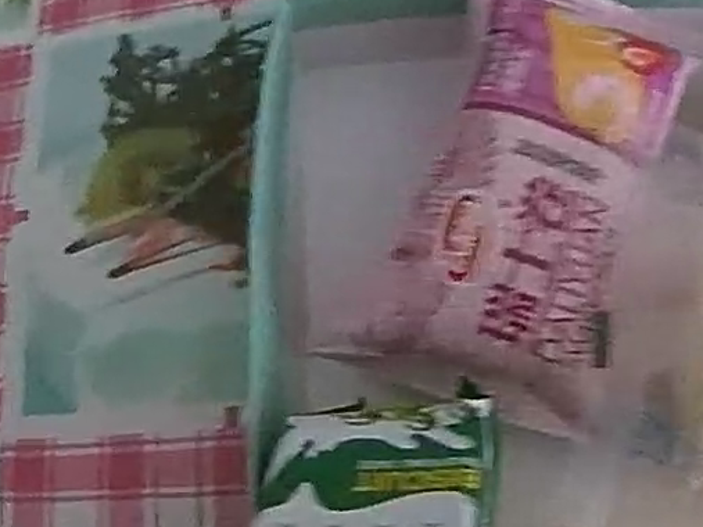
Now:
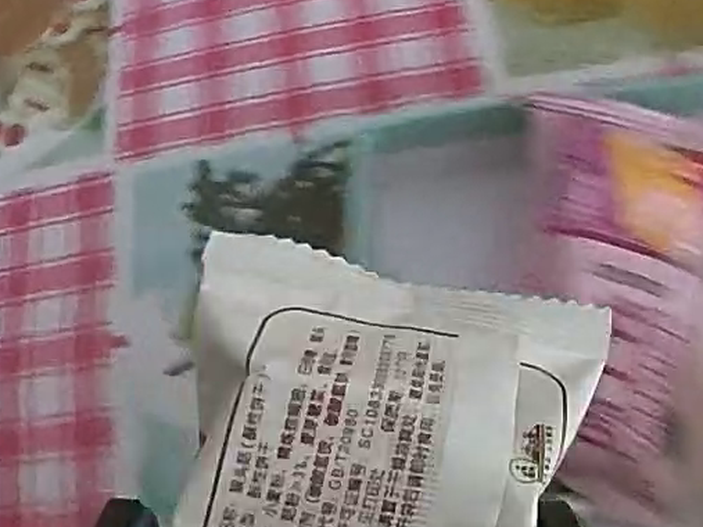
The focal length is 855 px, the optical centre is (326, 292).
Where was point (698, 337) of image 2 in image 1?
[632, 233]
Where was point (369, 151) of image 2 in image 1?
[286, 20]
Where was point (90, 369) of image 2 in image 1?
out of view
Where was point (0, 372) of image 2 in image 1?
out of view
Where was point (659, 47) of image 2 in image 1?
out of view
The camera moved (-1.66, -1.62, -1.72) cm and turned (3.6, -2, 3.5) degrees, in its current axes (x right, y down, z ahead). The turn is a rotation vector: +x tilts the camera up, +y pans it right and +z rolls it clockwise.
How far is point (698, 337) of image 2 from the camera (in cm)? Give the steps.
In image 1: (632, 233)
Lens distortion: too large to triangulate
Estimated depth ~ 18.0 cm
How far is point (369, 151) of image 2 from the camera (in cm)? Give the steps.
In image 1: (286, 20)
Lens distortion: too large to triangulate
Estimated depth ~ 22.2 cm
